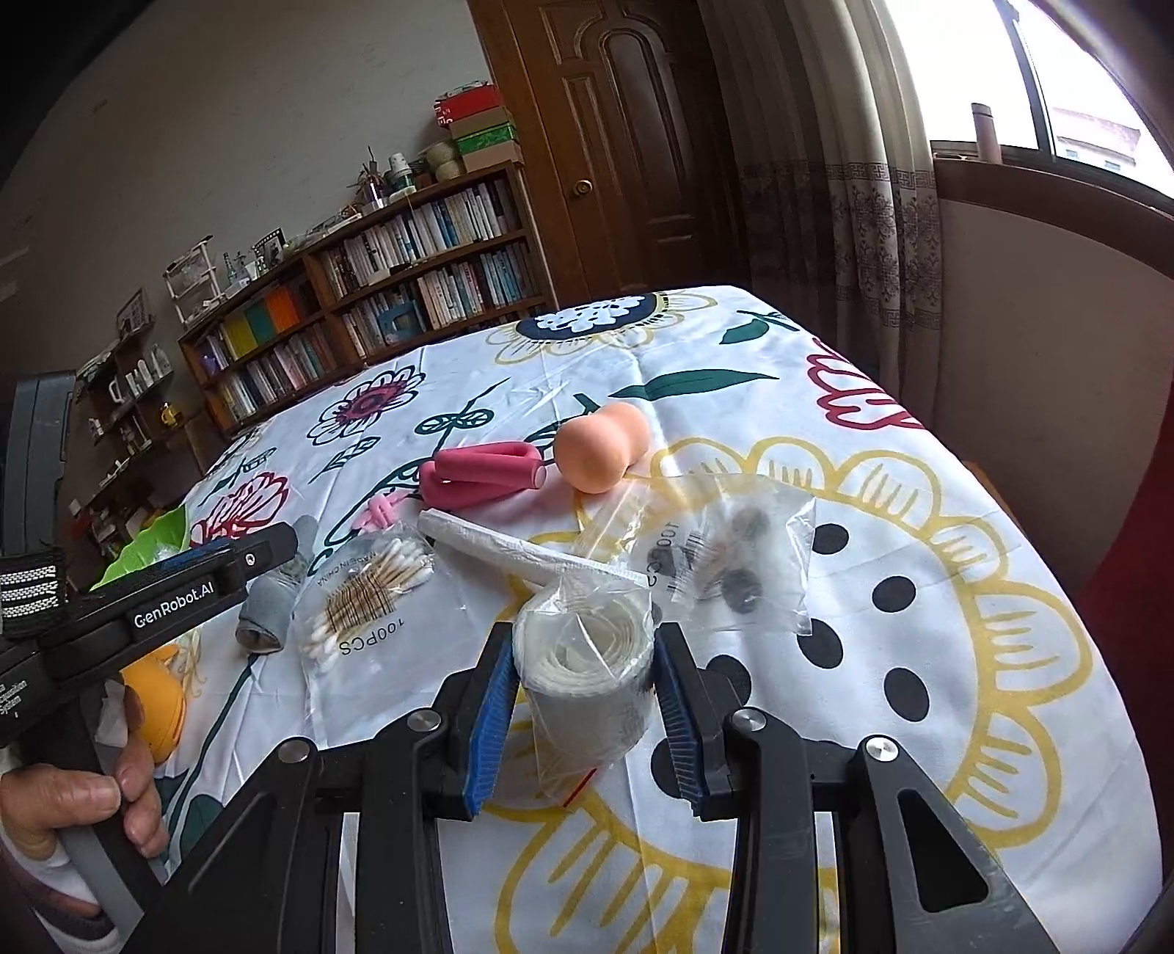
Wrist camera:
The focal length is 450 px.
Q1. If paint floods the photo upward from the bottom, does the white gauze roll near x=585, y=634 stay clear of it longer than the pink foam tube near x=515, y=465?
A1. no

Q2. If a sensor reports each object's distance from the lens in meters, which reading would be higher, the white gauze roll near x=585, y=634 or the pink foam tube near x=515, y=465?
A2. the pink foam tube

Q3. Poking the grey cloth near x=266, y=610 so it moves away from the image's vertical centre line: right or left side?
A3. right

